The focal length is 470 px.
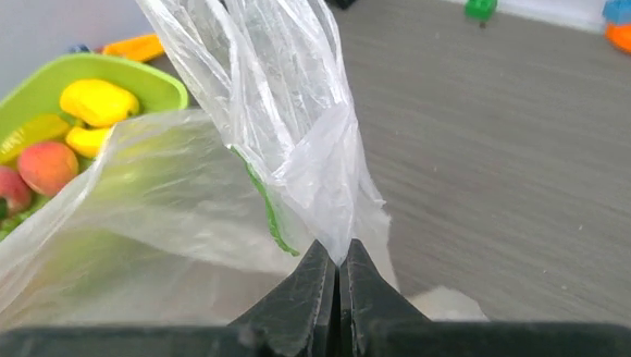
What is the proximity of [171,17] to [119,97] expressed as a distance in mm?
540

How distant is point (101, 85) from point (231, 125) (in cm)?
57.9

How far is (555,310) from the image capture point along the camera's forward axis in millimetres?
393

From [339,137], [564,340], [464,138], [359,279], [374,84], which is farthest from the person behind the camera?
[374,84]

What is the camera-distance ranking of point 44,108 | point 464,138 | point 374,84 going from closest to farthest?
point 464,138 → point 374,84 → point 44,108

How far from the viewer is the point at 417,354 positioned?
3.2 cm

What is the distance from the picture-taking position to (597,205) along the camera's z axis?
43.6 centimetres

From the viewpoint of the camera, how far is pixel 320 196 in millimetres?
127

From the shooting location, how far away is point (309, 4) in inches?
5.63

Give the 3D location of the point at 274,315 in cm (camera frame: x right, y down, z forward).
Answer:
(-0.7, 2.5, 8.5)

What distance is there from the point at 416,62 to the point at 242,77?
1.654 ft

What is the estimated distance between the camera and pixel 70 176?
607mm

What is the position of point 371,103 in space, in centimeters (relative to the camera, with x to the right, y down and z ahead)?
(7.0, -9.2, 58.4)

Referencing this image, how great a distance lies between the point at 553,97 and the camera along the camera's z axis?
0.520 meters

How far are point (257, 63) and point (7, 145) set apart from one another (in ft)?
2.031

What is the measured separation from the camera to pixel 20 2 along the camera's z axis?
69.3 cm

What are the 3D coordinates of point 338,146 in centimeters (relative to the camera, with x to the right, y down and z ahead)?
(0.7, -0.9, 13.1)

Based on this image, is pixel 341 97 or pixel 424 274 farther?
pixel 424 274

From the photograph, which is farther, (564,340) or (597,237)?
(597,237)

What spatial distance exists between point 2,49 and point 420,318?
79.6 centimetres

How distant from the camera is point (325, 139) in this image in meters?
0.131

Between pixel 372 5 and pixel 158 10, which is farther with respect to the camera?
pixel 372 5

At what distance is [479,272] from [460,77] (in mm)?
256
